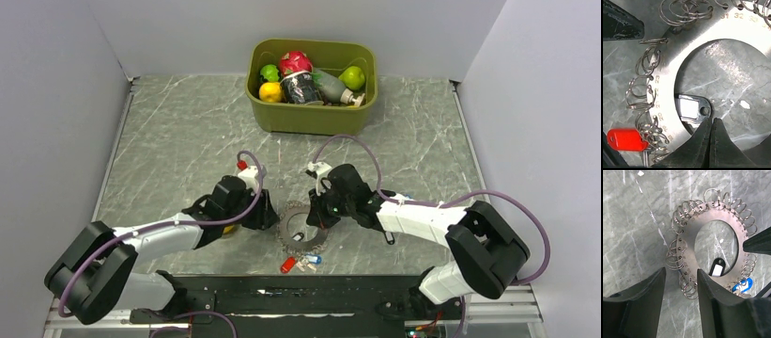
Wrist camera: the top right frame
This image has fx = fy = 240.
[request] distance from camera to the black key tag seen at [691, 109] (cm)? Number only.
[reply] 19.7
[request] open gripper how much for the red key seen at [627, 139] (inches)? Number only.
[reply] 0.8
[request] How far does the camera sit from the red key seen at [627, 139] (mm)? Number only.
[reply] 218
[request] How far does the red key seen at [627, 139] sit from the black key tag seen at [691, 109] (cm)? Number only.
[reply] 7.1
